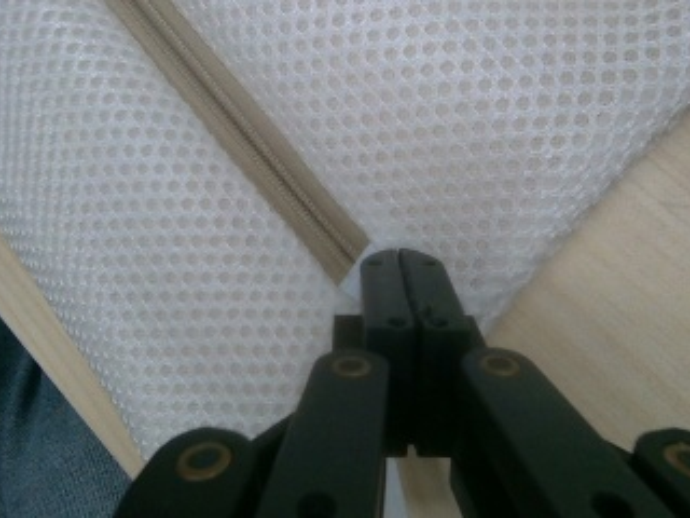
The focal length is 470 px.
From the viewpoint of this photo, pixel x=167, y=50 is 117 mm away.
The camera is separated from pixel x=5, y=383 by 185 mm.
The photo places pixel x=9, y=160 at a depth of 112 mm.
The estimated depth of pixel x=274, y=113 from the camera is 110 mm.
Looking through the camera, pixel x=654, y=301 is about 94 mm away.
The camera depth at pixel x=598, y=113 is 93 mm.
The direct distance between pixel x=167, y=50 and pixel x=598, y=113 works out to 101 mm.
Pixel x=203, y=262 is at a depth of 97 mm.
